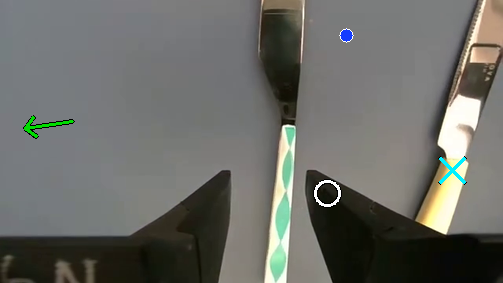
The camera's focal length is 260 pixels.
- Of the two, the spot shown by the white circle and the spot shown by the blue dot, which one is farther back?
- I'd go with the spot shown by the blue dot.
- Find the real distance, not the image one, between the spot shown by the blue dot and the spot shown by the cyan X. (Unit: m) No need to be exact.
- Just about 0.09 m.
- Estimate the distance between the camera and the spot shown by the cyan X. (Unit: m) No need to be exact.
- Around 0.13 m.
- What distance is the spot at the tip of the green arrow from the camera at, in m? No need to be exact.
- Close to 0.14 m.
